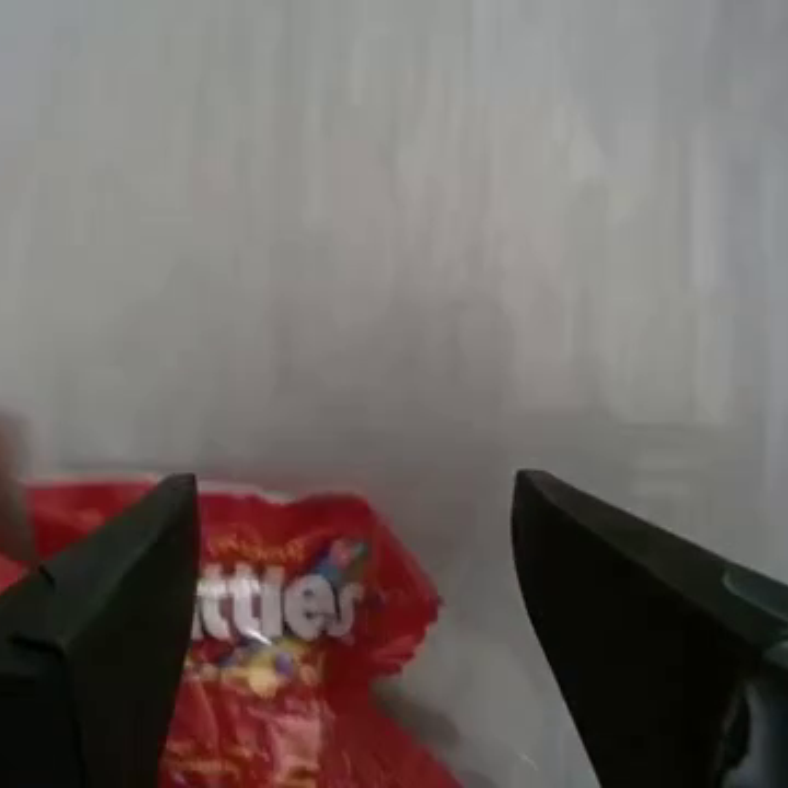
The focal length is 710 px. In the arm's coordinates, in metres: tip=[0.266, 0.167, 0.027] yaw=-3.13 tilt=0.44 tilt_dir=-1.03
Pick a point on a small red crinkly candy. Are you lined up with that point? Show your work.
Small red crinkly candy: at (314, 592)
Going straight down, the gripper lands at: (384, 493)
Offset right in the picture ≈ -0.011 m
Offset up in the picture ≈ -0.016 m
Picture right, in the arm's axes = (cos(yaw), sin(yaw)) = (cos(-3.13), sin(-3.13)) = (-1.000, -0.012)
Picture up, in the arm's axes = (-sin(yaw), cos(yaw)) = (0.012, -1.000)
Move = offset right × picture right + offset up × picture up = -0.011 × (-1.000, -0.012) + (-0.016) × (0.012, -1.000) = (0.011, 0.016) m
Goal = tip + move = (0.266, 0.167) + (0.011, 0.016) = (0.277, 0.183) m
Distance to move = √(0.011² + 0.016²) = 0.019 m
Lined up (within 0.02 m)? 0.019 < 0.02, so yes
